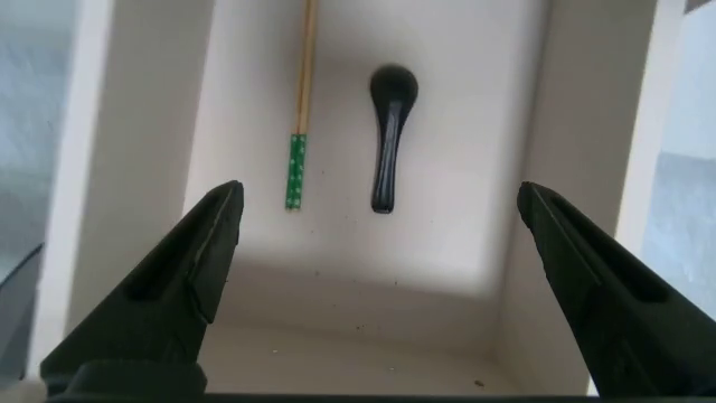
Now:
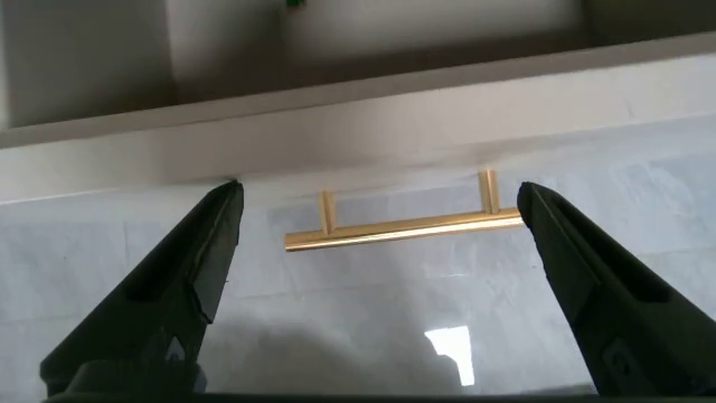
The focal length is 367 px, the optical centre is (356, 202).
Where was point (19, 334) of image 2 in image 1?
out of view
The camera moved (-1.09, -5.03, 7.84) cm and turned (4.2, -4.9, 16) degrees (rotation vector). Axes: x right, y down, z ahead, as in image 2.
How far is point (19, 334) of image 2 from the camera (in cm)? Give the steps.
Same point in image 1: out of view, so can't triangulate
Depth by eye ≈ 75.2 cm
